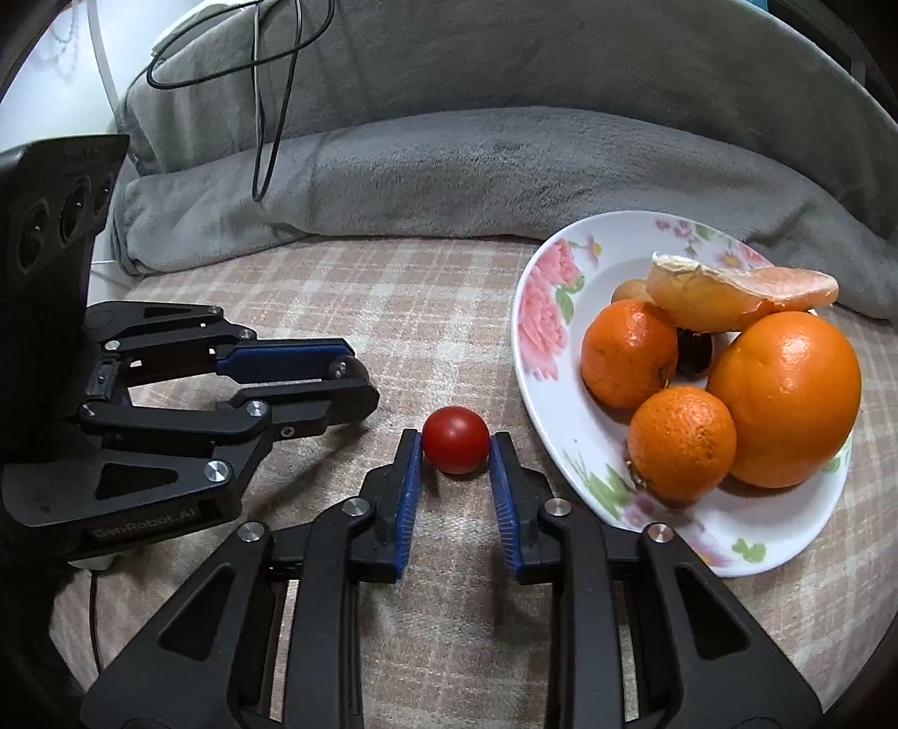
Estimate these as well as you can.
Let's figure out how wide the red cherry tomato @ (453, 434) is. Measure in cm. 2.3 cm
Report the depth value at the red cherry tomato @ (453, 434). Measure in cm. 11.0 cm
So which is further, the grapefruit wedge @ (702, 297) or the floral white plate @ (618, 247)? the floral white plate
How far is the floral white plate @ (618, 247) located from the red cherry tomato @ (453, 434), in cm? 12.4 cm
